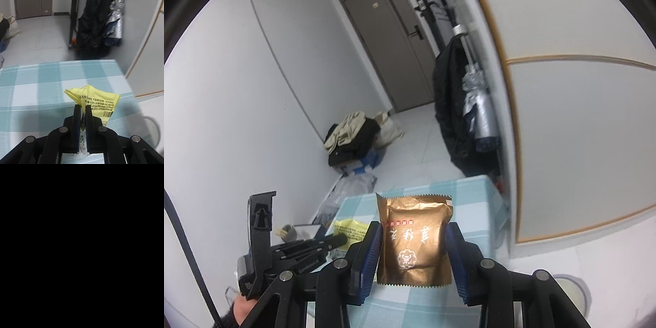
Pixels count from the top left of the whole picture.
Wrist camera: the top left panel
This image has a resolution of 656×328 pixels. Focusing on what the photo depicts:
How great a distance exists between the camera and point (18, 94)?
259 mm

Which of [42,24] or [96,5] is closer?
[96,5]

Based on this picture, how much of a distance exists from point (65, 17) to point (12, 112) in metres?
2.169

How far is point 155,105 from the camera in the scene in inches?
31.35

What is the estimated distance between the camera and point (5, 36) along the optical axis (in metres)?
1.079

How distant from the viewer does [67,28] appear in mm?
1503

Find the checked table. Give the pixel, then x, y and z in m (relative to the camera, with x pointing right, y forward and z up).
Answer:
[30,88], at (-0.146, 0.278, -0.019)

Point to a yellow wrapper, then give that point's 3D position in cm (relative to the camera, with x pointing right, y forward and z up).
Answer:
(96, 100), at (1.7, 12.3, -2.2)

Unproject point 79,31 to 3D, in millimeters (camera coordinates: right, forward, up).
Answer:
(-10, 465, 238)

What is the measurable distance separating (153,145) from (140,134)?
5.8cm

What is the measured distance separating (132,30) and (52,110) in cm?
39.0

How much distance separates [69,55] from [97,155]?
0.991 metres

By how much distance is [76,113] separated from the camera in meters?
0.095

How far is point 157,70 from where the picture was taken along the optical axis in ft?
1.578

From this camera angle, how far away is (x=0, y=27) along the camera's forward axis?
75.9 cm

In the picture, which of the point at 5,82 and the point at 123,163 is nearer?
the point at 123,163

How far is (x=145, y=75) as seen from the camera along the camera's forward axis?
0.492 meters

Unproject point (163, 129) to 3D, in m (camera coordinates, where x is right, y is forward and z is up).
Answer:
(0.682, 0.644, -0.403)

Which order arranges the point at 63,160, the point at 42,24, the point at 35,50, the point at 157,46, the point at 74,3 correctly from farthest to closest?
the point at 42,24 > the point at 35,50 > the point at 74,3 > the point at 157,46 > the point at 63,160
